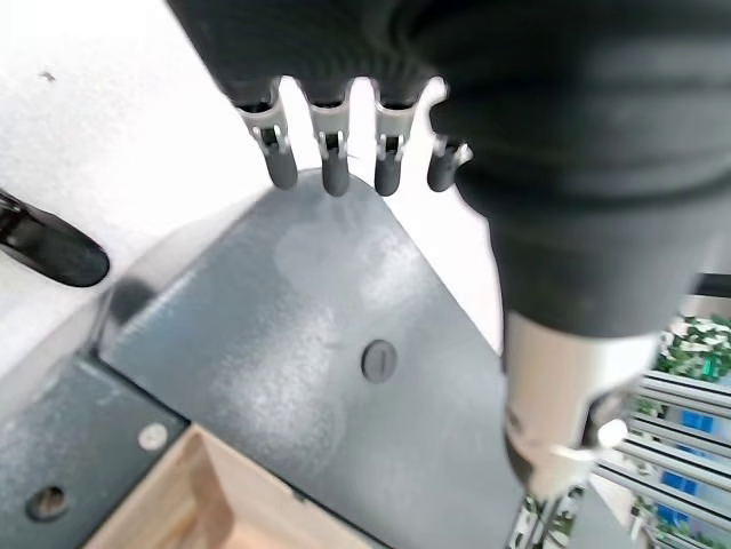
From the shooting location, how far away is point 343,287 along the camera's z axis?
0.203 meters

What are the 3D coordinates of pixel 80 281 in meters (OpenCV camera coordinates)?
(-0.430, -0.015, 0.528)

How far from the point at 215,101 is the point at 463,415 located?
0.674 meters

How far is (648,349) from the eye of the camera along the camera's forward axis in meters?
0.066

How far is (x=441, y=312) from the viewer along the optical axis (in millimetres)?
247

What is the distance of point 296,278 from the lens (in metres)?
0.186

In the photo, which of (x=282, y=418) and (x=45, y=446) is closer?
(x=45, y=446)

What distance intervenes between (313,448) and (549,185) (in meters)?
0.179

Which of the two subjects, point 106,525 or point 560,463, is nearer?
point 560,463

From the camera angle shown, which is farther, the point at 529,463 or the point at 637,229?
the point at 529,463

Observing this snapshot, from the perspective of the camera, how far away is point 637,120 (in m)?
0.045

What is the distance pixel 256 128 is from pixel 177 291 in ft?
0.251

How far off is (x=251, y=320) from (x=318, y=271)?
43 mm

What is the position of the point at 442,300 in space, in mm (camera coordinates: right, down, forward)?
(48, 5, 248)

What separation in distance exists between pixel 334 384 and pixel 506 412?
0.122 m

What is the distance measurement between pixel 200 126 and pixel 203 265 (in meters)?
0.594

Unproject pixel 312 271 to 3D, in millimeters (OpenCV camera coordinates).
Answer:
(-33, -11, 192)

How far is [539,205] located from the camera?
0.055m

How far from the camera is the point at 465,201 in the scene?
2.72 inches

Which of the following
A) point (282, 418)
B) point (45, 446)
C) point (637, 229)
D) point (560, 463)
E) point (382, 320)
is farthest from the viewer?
point (382, 320)

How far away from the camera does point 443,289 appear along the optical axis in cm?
24.9

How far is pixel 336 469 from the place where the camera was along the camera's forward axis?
0.199m

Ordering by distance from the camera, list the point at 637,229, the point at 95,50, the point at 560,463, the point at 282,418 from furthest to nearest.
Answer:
1. the point at 95,50
2. the point at 282,418
3. the point at 560,463
4. the point at 637,229
